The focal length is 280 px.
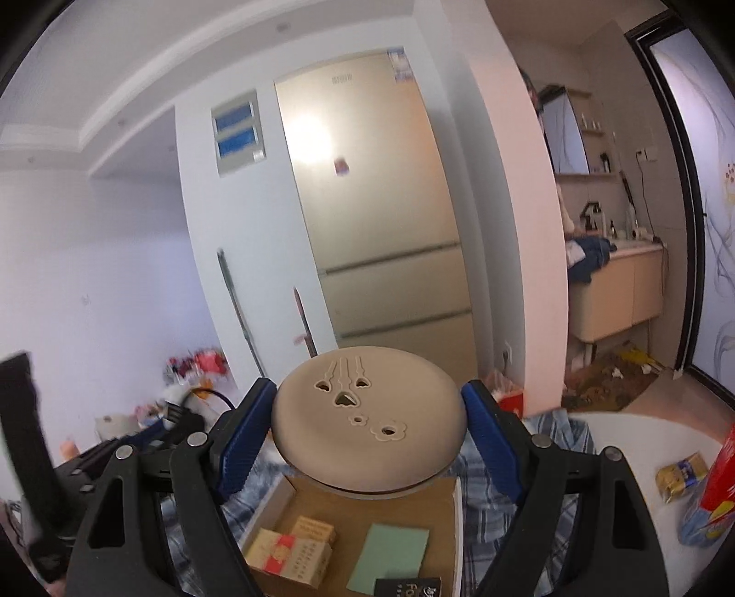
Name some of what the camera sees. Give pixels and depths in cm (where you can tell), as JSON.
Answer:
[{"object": "black packet", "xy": [407, 587]}, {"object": "white round table", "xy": [643, 441]}, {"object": "pouch", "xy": [177, 394]}, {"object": "beige round disc", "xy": [367, 413], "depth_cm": 10.2}, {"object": "green card", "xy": [391, 551]}]

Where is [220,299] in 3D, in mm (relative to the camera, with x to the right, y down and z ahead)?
(-926, -44, 1630)

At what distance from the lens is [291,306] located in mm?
1605

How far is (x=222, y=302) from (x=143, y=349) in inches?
61.07

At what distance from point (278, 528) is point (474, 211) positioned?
155.8cm

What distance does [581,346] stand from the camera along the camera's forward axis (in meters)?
1.449

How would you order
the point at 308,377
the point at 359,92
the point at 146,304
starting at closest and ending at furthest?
the point at 308,377, the point at 359,92, the point at 146,304

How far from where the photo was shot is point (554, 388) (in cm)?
114.5

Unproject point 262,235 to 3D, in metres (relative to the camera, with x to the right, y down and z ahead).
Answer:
(-0.597, -0.405, 1.507)

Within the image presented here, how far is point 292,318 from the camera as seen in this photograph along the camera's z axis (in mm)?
1621

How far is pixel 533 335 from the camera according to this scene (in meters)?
1.080

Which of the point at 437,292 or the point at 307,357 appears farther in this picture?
the point at 307,357

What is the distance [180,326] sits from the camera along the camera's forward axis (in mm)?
2763

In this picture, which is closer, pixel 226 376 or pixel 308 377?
pixel 308 377

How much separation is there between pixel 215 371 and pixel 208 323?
2.724ft

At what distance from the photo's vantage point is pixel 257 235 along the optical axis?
4.951 feet

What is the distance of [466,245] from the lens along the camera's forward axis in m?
1.448

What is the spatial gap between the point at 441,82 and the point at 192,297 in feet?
10.993
